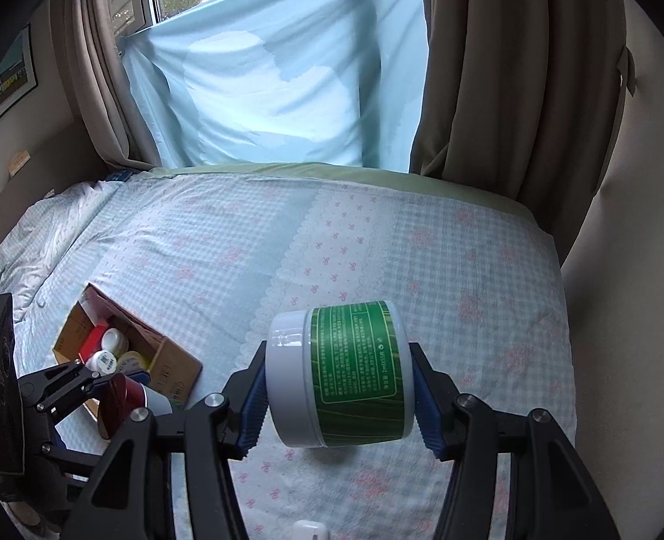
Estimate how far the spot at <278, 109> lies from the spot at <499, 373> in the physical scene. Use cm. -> 97.8
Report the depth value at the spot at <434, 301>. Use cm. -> 38.7
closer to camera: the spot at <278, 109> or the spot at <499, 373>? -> spot at <499, 373>
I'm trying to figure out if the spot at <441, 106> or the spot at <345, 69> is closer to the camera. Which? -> spot at <441, 106>
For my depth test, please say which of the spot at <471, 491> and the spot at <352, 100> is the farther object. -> spot at <352, 100>
